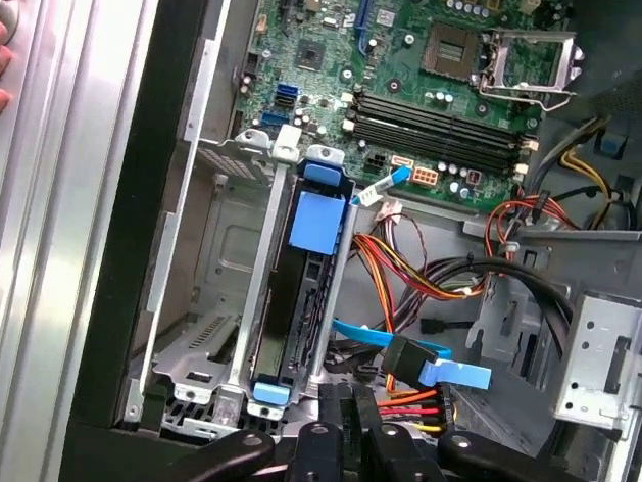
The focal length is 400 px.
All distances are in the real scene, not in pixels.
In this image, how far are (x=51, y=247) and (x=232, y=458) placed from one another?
32.3 cm

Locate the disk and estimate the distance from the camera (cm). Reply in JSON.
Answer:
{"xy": [299, 314], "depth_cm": 19.4}

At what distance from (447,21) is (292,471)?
351 mm

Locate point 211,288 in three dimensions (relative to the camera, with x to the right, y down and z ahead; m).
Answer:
(-0.092, 0.040, 0.340)

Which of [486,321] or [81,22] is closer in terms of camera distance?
[486,321]

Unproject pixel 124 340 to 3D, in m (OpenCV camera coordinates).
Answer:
(-0.084, 0.042, 0.170)

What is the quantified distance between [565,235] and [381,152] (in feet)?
0.48

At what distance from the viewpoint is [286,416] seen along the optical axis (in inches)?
7.72

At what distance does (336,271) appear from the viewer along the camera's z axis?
0.652ft

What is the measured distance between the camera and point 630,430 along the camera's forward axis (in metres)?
0.20

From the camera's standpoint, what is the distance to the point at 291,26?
1.062 ft

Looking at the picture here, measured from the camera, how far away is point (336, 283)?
0.20 meters

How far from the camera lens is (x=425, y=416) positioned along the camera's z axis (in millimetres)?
171

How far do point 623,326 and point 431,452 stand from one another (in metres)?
0.14

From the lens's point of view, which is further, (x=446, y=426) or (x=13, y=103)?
(x=13, y=103)

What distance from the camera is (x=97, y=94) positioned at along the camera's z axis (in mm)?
336

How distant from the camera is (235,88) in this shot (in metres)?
0.32

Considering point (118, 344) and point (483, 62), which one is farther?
point (483, 62)
